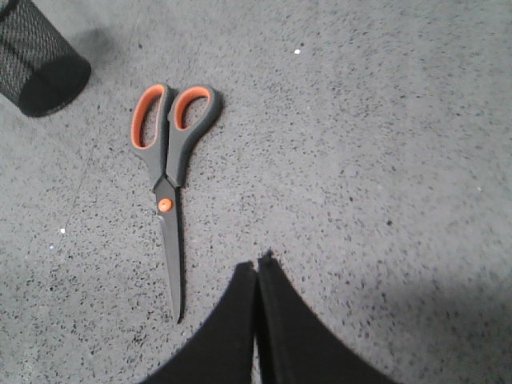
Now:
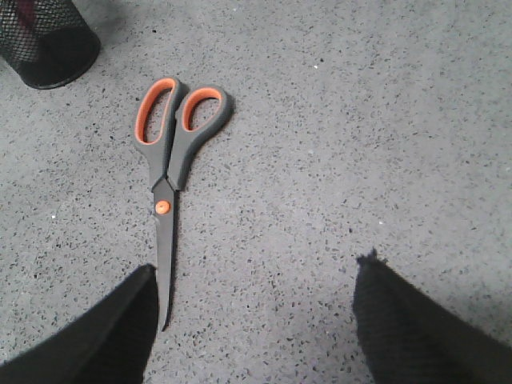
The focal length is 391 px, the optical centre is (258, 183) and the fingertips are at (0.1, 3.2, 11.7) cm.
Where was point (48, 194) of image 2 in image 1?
[56, 210]
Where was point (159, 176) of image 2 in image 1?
[158, 177]
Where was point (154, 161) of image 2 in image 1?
[153, 163]
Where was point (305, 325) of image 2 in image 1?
[317, 297]
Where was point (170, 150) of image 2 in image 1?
[166, 150]
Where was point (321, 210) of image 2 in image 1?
[319, 184]
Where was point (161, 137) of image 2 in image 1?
[156, 139]
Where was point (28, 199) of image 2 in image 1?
[38, 218]
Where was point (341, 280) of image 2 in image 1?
[347, 248]
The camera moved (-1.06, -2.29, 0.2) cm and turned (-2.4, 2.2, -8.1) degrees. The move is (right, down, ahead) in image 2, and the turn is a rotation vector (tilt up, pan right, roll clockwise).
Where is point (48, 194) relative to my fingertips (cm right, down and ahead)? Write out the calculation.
Same point in image 1: (56, 210)
Lens distortion: small
Without the rotation = (56, 210) rotated by (2.4, -2.2, 8.1) degrees = (36, 164)
Disparity in y = 164 − 194 = -30 px
Pixels from centre = 164 − 183 = -19 px
Depth = (focal length × move down − pixels from centre × move ahead) / disparity = (391 × (-2.29) − (-19) × 0.2) / (-30) = (-895.39 − (-3.8)) / (-30) = -891.59 / (-30) = 29.7 cm
Right of the camera ≈ -15.8 cm
Down from the camera ≈ 0.8 cm
From the fingertips = (right, down, depth) − fingertips = (-15.8, 0.8, 29.7) − (0.1, 3.2, 11.7) = (-15.9, -2.4, 18.0) cm
Would closing now pinch that exact spot? no
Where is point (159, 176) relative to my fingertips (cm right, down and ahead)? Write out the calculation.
Same point in image 1: (158, 177)
Lens distortion: small
Without the rotation = (158, 177) rotated by (2.4, -2.2, 8.1) degrees = (145, 145)
Disparity in y = 145 − 176 = -31 px
Pixels from centre = 145 − 183 = -38 px
Depth = (focal length × move down − pixels from centre × move ahead) / disparity = (391 × (-2.29) − (-38) × 0.2) / (-31) = (-895.39 − (-7.6)) / (-31) = -887.79 / (-31) = 28.6 cm
Right of the camera = (x − centre x) × depth / focal length = (159 − 258) × 28.6 / 391 = -7.2 cm
Down from the camera = (y − centre y) × depth / focal length = (176 − 183) × 28.6 / 391 = -0.5 cm
From the fingertips = (right, down, depth) − fingertips = (-7.2, -0.5, 28.6) − (0.1, 3.2, 11.7) = (-7.3, -3.7, 16.9) cm
Would closing now pinch that exact spot? no
